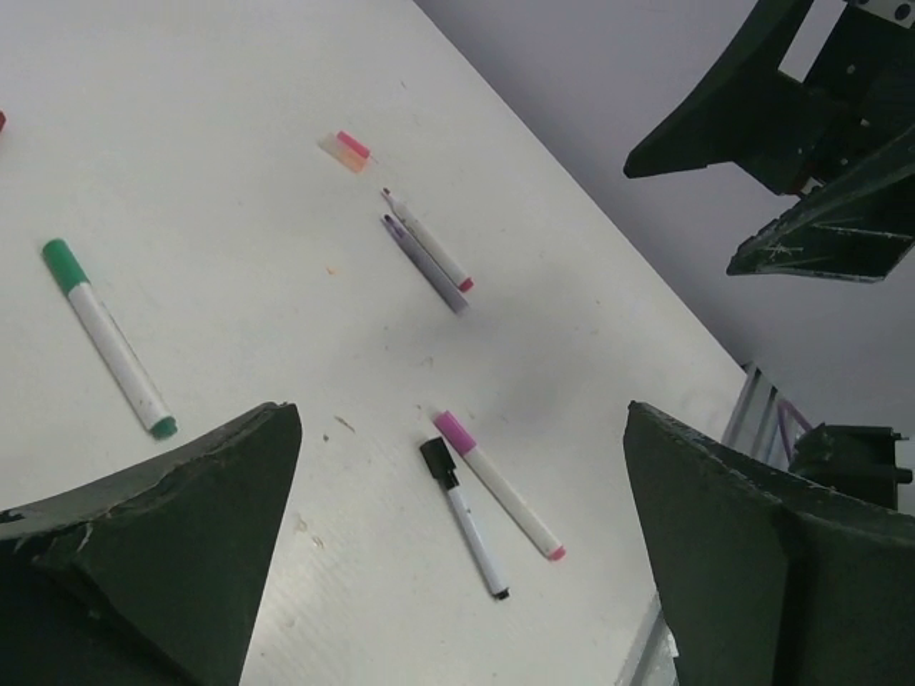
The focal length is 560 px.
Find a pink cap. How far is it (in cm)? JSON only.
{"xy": [446, 422], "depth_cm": 37.5}
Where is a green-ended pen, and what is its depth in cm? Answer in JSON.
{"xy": [116, 350], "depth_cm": 28.4}
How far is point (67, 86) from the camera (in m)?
0.361
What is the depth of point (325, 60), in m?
0.539
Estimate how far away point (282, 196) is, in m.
0.413
